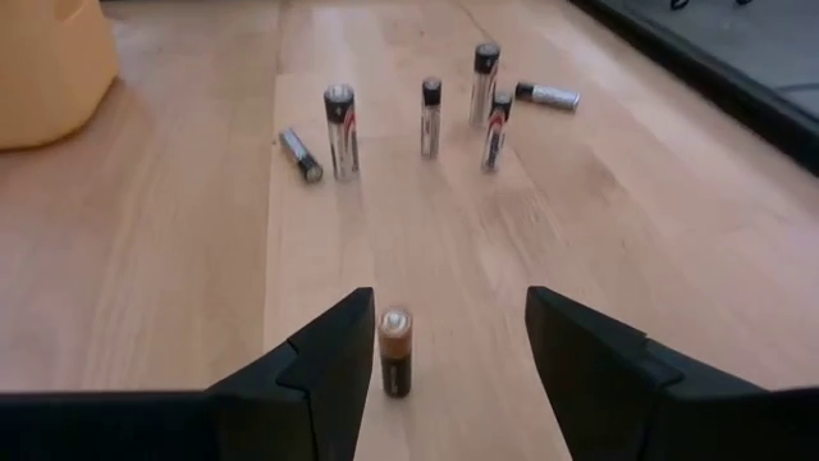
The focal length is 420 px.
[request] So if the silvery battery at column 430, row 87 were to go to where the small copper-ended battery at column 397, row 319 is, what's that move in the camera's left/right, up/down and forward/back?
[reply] 14 mm left, 97 mm down, 96 mm back.
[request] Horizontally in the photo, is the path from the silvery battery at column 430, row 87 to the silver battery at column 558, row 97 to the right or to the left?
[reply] Right.
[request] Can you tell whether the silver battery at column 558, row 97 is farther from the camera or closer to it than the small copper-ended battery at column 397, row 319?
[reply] Farther.
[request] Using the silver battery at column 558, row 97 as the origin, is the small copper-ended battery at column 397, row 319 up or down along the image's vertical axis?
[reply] Down.
